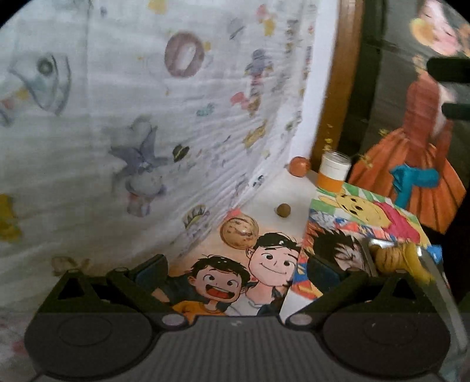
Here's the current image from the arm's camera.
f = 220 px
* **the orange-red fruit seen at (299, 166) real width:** 0.064 m
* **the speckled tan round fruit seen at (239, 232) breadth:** 0.053 m
